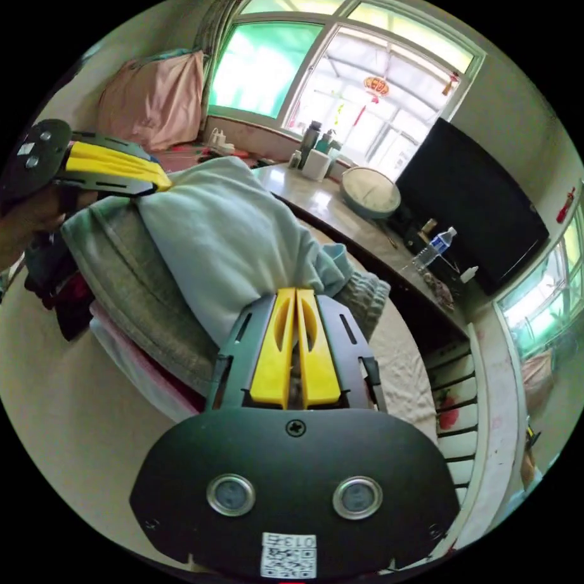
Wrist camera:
[request] From this vantage point, how far off is pixel column 209, row 416 in centimetres? Digits only.
[reply] 4.6
[request] What's the range from the camera to pixel column 406, row 308 in centimetres? Digits only.
[reply] 65.5
[request] How far off is pixel column 209, row 416 from pixel column 352, row 188 in centimetres? Digits only.
[reply] 97.5
[request] how far away is pixel column 428, row 285 from the camera in this shot
[centimetres] Digits only.
[reply] 66.2
